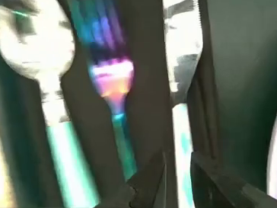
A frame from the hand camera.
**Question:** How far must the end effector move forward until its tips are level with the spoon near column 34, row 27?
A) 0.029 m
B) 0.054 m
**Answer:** B

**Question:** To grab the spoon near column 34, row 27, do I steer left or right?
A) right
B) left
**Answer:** B

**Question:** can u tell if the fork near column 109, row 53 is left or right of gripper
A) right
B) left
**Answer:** B

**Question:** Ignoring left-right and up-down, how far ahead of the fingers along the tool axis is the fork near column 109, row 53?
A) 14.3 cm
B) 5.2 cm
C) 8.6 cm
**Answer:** B

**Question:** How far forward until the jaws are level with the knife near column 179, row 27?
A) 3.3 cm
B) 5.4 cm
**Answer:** B

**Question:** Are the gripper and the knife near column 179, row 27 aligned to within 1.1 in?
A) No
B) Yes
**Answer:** A

